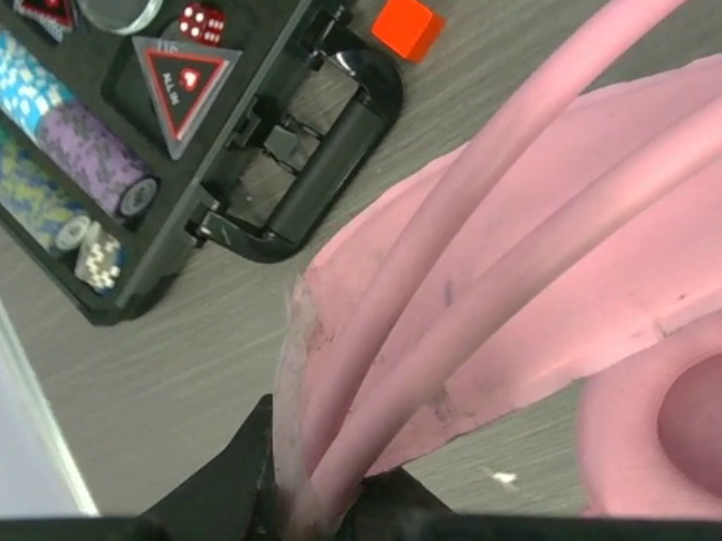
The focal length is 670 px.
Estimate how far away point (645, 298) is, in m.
0.082
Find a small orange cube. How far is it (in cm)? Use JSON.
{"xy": [409, 25], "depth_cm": 33.6}
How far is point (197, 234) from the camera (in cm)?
39.1
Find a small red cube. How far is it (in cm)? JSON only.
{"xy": [199, 17], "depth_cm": 35.2}
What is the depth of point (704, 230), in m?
0.083
